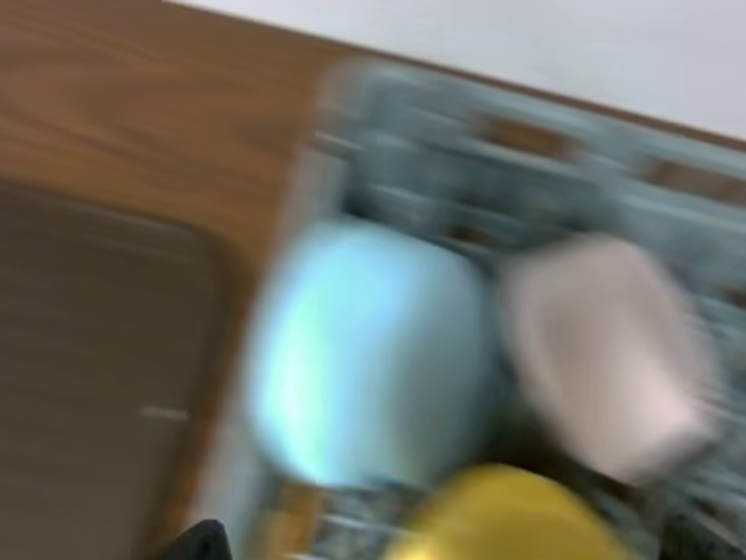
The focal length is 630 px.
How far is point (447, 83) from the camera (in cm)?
31.7
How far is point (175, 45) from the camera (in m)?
0.424
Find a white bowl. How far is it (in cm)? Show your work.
Position in the image: (600, 356)
Edge pixels: (552, 245), (668, 466)
Apparent span = sqrt((668 - 552)**2 + (466 - 245)**2) = 250 px
Real span ~ 11.3 cm
Depth = focal length * real span / apparent span = 630 * 11.3 / 250 = 28.5 cm
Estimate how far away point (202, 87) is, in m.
0.413
